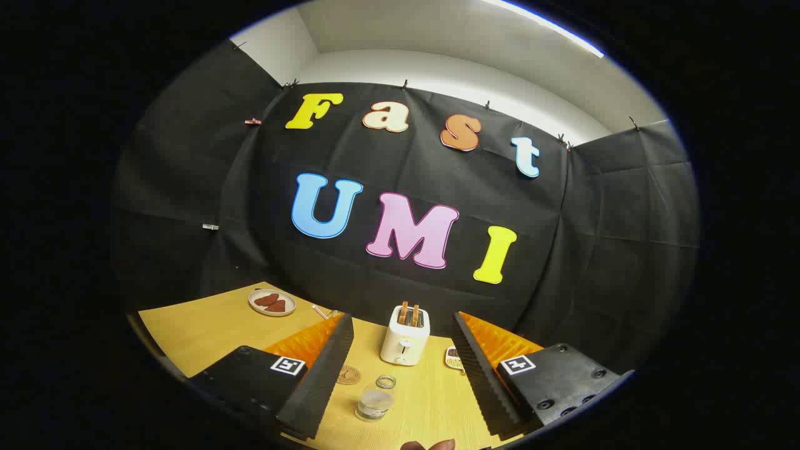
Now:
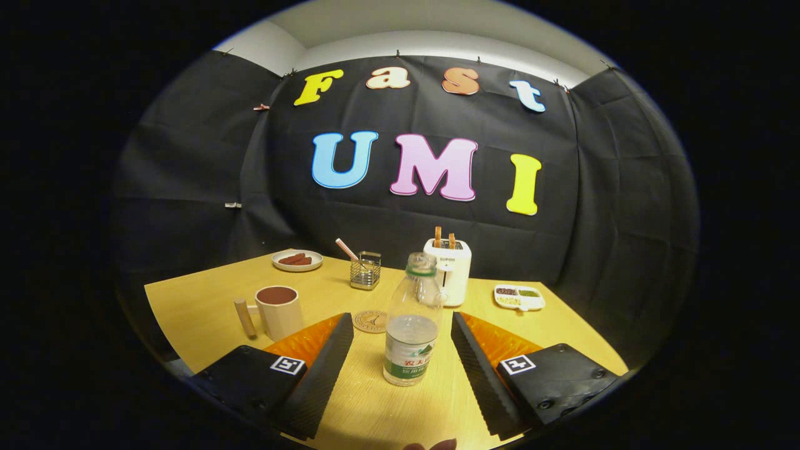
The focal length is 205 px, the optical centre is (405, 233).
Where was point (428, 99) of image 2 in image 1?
[422, 151]
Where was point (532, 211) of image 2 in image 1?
[497, 280]
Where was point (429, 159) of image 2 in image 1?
[408, 224]
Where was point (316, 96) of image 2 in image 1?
[309, 123]
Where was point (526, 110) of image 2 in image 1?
[518, 174]
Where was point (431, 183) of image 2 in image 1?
[406, 248]
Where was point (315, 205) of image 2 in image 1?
[291, 246]
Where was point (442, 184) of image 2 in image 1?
[416, 251]
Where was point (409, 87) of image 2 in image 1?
[405, 132]
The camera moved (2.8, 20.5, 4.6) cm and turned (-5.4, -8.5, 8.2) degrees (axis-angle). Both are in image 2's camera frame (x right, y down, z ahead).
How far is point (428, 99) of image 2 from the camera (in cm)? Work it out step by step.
In image 1: (422, 151)
Lens distortion: too large to triangulate
Depth ~ 75.9 cm
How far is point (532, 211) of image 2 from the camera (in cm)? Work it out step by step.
In image 1: (497, 280)
Lens distortion: too large to triangulate
Depth ~ 75.0 cm
